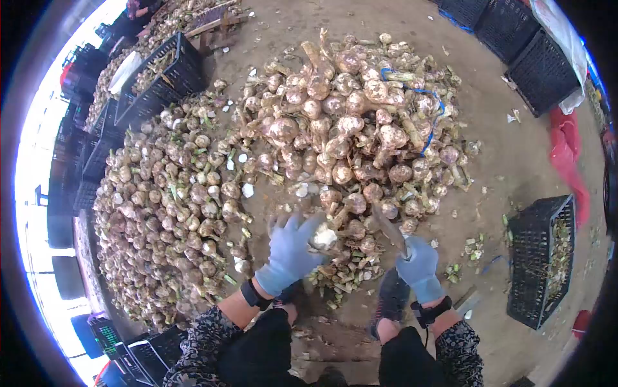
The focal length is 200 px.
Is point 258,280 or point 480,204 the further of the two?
point 480,204

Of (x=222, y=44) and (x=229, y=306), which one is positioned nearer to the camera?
(x=229, y=306)

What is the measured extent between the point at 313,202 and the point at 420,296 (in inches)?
15.06

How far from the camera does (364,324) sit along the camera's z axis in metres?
0.52

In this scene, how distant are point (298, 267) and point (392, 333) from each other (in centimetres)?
35.1

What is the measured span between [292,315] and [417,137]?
552mm

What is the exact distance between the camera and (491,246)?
505 mm

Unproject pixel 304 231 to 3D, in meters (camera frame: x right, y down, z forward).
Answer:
(-0.024, 0.069, 0.330)

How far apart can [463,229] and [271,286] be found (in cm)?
60.6

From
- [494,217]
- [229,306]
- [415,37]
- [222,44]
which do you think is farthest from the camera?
[222,44]

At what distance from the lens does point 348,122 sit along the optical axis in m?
0.38

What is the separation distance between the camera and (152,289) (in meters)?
0.49

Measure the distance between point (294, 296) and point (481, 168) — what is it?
780mm

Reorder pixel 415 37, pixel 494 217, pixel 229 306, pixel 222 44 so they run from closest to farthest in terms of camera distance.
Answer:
pixel 229 306 < pixel 494 217 < pixel 415 37 < pixel 222 44

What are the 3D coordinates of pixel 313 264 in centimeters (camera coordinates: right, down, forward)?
(-0.8, 12.7, 32.7)

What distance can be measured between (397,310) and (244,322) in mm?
379

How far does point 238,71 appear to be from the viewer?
68.3 cm

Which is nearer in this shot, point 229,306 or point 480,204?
point 229,306

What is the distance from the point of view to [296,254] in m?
0.32

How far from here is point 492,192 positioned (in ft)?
1.72

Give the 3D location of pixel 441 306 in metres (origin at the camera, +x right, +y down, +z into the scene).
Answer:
(0.236, 0.222, 0.278)

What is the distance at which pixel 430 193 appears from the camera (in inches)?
21.82

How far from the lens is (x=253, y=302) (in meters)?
0.28
